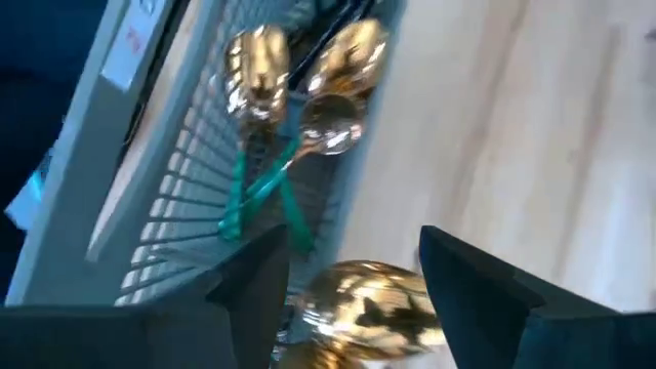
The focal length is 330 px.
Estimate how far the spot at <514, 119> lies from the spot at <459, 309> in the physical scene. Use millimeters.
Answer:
291 mm.
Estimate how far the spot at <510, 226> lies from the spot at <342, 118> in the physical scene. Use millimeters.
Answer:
222 mm.
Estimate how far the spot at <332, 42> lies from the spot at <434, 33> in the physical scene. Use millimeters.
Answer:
198 mm.
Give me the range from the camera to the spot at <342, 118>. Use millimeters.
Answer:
169 mm.
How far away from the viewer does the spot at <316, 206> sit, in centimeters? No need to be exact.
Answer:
29 cm.
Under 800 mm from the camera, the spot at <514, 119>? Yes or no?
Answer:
Yes.
